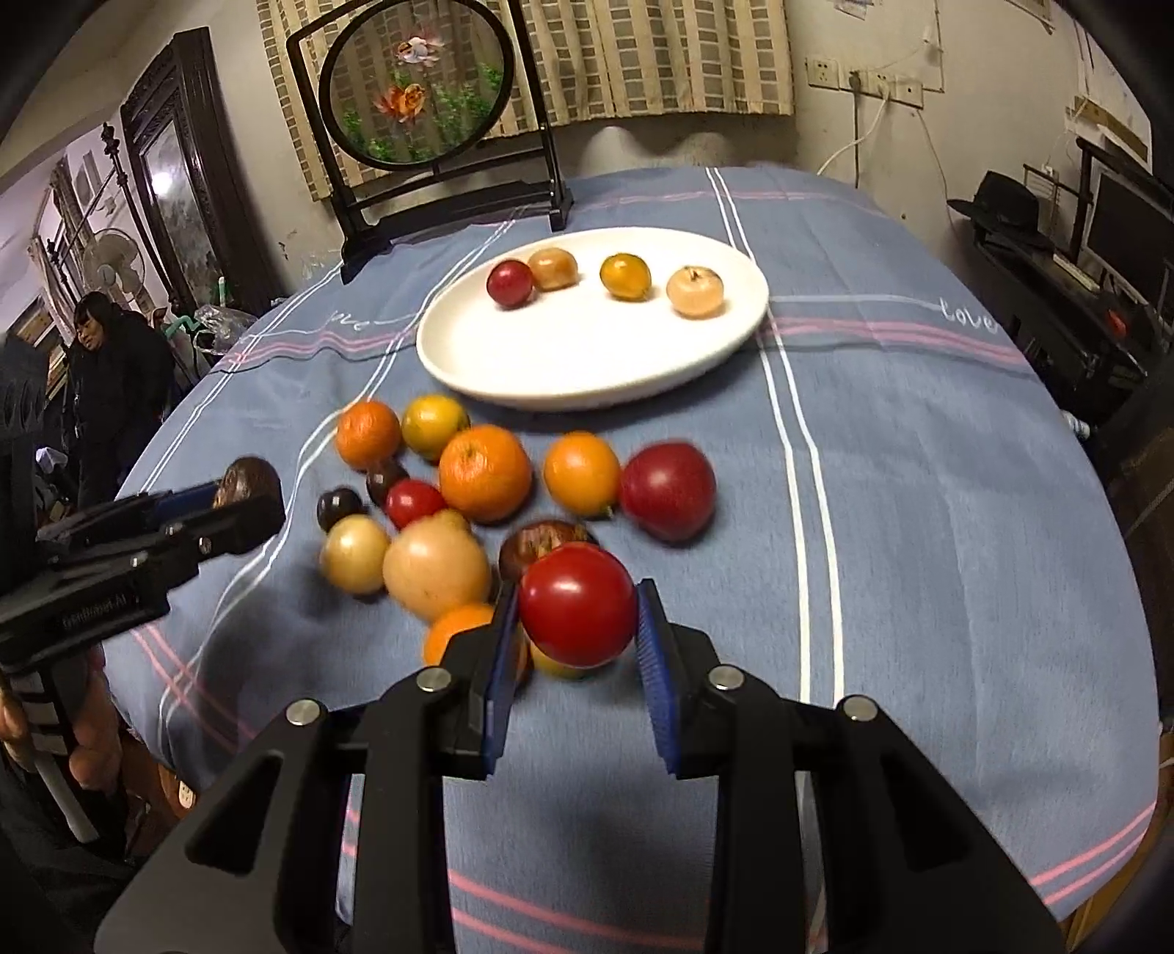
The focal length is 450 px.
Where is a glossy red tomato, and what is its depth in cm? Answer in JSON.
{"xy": [577, 604], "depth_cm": 10.3}
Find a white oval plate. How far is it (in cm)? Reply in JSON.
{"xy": [514, 371], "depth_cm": 29.7}
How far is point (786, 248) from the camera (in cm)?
35.4
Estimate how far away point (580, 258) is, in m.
0.385
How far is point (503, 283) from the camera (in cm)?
33.7
